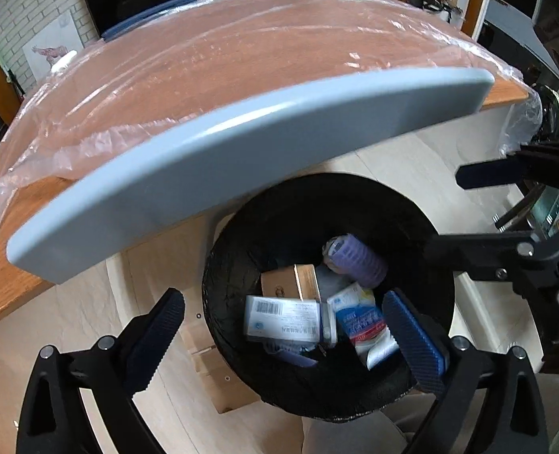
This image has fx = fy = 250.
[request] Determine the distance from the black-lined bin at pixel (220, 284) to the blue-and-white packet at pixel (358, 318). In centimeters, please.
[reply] About 16.7 centimetres.
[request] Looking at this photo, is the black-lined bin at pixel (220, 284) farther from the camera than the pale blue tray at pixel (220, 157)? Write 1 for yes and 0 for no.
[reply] 1
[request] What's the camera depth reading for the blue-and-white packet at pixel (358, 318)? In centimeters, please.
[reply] About 26.9 centimetres.
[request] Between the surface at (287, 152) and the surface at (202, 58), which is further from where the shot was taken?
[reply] The surface at (202, 58).
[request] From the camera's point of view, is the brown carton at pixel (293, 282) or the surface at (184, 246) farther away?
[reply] The surface at (184, 246).
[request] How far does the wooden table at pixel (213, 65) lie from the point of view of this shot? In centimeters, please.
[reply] About 12.5 centimetres.
